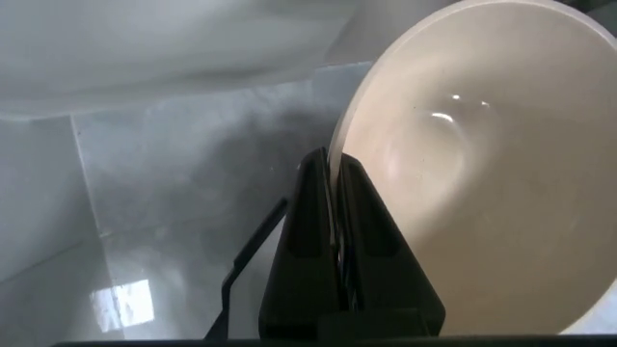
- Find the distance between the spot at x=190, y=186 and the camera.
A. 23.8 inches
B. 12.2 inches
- A.
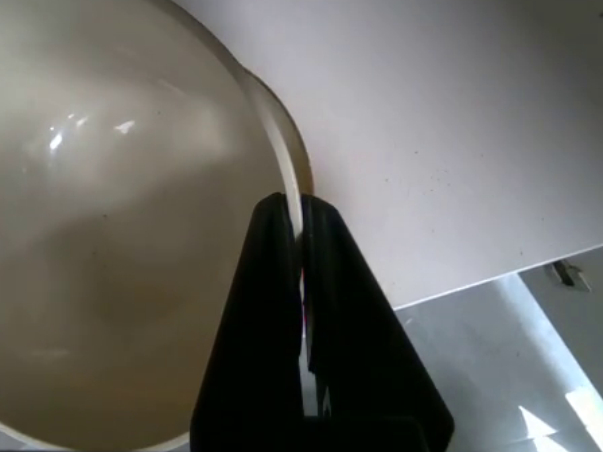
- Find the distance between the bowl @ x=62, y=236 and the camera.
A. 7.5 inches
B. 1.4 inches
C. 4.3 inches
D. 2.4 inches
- A.
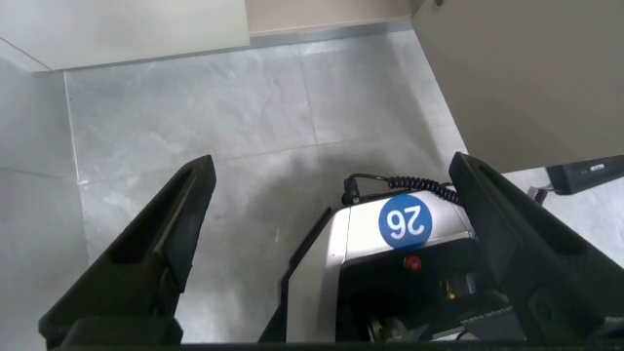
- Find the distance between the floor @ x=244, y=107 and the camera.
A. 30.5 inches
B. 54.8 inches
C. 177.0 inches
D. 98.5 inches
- A.
